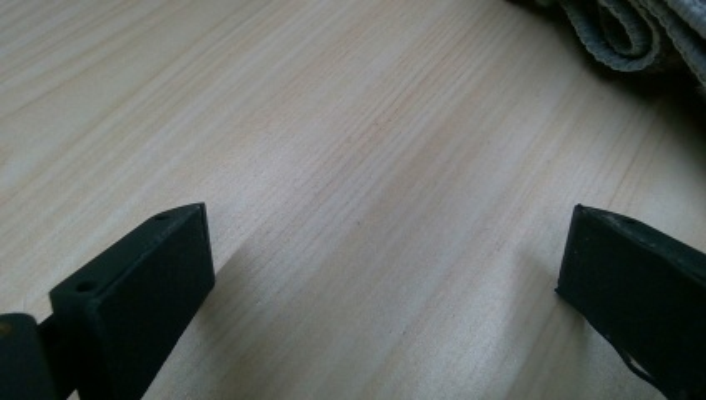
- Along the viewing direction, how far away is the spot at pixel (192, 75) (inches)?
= 5.2
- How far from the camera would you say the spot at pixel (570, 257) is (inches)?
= 3.3
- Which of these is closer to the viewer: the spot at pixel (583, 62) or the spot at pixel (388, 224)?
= spot at pixel (388, 224)
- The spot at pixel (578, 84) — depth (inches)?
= 5.1
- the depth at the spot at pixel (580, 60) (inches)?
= 5.3
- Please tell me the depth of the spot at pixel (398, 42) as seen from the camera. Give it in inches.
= 5.5
